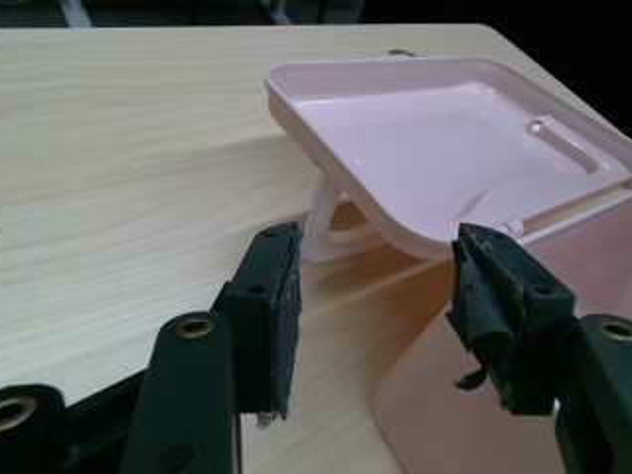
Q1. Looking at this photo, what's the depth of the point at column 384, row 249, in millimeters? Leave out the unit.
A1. 322

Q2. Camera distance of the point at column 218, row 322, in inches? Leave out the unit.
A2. 2.9

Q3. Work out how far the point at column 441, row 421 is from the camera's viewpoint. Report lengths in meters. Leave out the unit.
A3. 0.191

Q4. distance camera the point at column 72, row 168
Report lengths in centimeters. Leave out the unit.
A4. 30.1

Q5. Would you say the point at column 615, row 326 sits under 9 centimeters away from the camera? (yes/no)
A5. yes

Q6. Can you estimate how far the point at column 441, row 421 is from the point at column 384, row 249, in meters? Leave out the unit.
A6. 0.151

